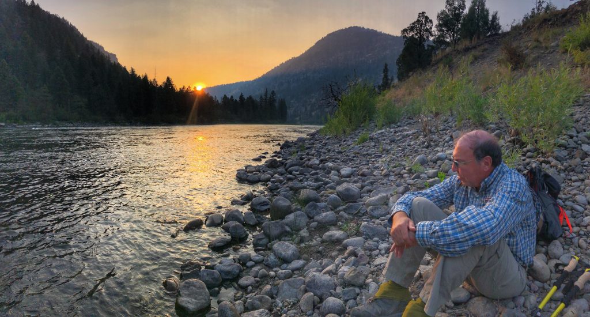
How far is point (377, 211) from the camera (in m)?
5.152
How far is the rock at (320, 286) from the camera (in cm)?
341.0
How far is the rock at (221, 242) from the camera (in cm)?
523.8
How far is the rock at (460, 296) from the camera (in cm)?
264.5
